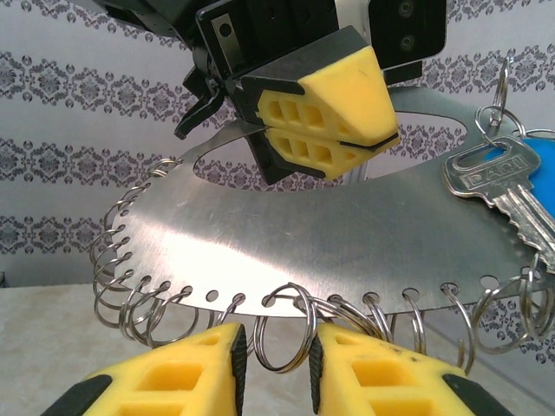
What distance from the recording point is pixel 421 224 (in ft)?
0.317

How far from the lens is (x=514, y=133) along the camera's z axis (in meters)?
0.113

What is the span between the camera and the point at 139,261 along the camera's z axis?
12.0 centimetres

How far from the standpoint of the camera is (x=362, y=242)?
98 millimetres

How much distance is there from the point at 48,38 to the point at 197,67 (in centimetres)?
46.0

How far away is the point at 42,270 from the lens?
0.627 m

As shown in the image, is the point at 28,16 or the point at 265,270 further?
the point at 28,16

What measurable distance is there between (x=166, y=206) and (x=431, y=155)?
68.0 centimetres

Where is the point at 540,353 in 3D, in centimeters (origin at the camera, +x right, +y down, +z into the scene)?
(39.9, 21.5, 51.2)

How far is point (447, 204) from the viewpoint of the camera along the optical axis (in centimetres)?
9.9

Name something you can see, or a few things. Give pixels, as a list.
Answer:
- keyring (310,334)

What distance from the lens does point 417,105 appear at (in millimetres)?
156

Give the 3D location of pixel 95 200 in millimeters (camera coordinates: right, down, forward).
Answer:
(-342, -21, 637)

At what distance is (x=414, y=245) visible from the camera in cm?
9.3

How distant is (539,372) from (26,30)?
0.947 metres

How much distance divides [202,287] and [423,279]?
62mm

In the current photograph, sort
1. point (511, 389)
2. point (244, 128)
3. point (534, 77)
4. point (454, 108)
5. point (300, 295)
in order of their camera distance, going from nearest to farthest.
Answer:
point (300, 295) → point (454, 108) → point (244, 128) → point (511, 389) → point (534, 77)

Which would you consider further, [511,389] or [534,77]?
[534,77]
